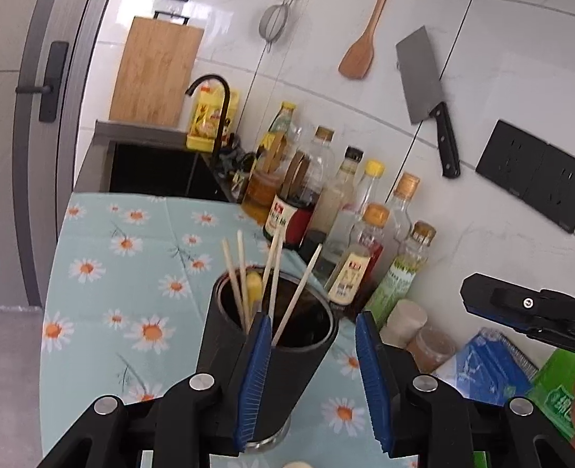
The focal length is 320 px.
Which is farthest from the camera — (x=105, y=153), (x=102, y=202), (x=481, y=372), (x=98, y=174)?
(x=105, y=153)

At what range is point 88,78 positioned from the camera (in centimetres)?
84.6

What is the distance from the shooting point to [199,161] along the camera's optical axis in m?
1.069

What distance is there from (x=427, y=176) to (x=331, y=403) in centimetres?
37.3

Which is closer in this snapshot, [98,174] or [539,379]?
[539,379]

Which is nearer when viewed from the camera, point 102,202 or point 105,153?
point 102,202

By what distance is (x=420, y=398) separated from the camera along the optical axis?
0.227 ft

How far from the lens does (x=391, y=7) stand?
0.544 metres

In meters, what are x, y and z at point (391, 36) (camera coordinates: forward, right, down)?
(0.550, 0.202, -0.405)

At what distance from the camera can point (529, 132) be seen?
33.3 centimetres

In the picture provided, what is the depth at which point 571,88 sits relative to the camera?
0.271m

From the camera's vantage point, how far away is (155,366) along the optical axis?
1.106 ft

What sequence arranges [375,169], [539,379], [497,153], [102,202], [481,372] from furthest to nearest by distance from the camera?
[102,202] > [375,169] > [497,153] > [481,372] > [539,379]

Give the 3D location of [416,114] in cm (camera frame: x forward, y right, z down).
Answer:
(49.6, 21.6, -20.5)

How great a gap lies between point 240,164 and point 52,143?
0.713m

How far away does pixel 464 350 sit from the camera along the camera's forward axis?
370 mm

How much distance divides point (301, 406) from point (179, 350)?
0.541ft

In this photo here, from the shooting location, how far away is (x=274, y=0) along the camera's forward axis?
37.30 inches

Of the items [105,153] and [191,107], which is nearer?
[105,153]

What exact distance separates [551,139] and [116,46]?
115.5 cm

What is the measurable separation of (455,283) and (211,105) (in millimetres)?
941

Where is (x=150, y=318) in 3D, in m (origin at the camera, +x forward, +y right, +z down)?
(0.400, -0.186, 0.111)

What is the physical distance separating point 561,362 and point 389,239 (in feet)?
1.037
